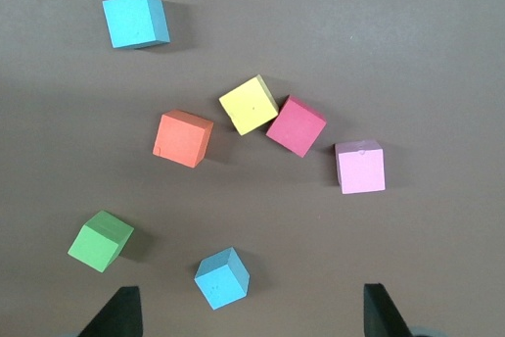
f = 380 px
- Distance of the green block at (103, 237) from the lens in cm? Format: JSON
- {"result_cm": 56.0}
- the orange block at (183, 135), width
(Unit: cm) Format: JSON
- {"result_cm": 6.6}
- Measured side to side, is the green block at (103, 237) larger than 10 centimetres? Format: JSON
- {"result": false}
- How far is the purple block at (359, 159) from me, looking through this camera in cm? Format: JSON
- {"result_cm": 51.3}
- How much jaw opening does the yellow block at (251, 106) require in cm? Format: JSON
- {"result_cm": 6.2}
